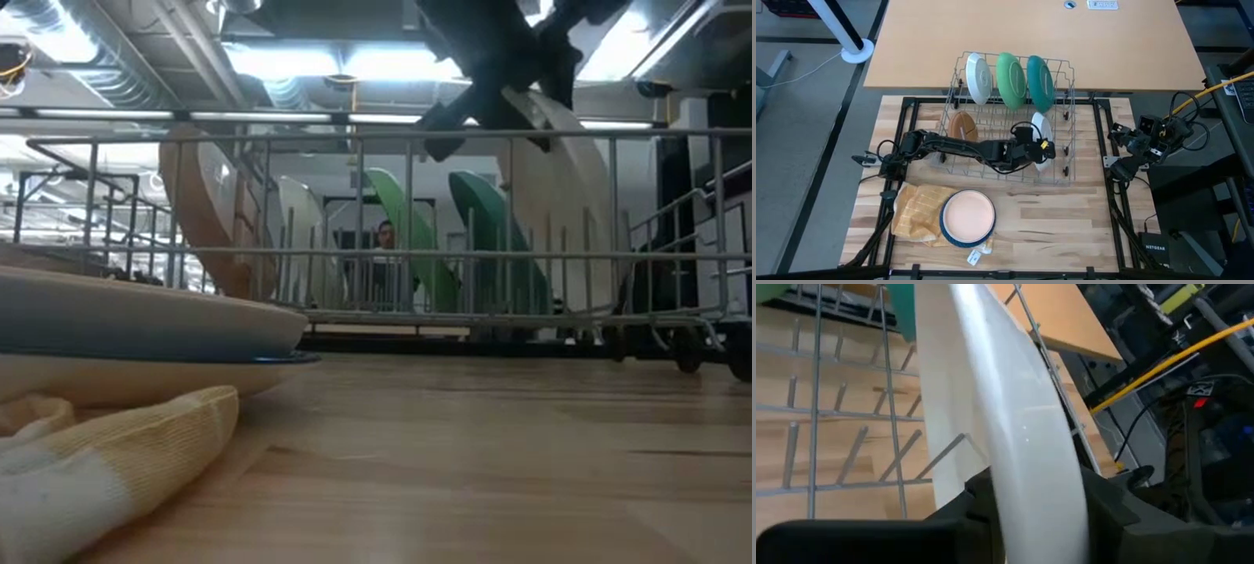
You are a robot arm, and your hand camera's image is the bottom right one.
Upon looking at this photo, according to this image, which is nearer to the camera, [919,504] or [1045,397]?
[1045,397]

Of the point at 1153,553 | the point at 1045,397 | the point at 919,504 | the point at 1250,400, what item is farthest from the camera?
the point at 1250,400

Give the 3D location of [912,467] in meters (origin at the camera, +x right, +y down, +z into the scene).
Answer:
(-0.102, 0.049, 0.297)

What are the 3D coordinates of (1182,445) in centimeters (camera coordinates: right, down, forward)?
(29.3, 3.6, 44.4)

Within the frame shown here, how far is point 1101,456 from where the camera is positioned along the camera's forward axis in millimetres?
560

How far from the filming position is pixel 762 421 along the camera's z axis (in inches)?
9.44

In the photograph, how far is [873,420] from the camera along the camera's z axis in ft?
0.99

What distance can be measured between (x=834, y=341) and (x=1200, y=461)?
0.54 metres

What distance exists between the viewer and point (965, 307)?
0.07m

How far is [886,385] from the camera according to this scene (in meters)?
0.33

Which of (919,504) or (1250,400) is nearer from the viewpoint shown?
(919,504)

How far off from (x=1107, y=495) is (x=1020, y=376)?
0.04 meters

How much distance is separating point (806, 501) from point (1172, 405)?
1.932 ft

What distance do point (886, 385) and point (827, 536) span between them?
32.7cm

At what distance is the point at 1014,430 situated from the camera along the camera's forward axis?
6.1cm

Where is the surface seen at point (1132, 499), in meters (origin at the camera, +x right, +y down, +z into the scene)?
(0.034, 0.020, 0.071)

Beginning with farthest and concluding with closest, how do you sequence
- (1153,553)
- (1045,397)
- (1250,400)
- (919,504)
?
(1250,400)
(919,504)
(1045,397)
(1153,553)

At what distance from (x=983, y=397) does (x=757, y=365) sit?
31.5 cm

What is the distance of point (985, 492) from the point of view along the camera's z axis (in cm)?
7.3

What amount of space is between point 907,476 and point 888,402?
0.313ft

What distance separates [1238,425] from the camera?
1.412 feet

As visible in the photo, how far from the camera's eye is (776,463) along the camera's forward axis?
0.23 metres

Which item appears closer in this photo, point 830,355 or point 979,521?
point 979,521
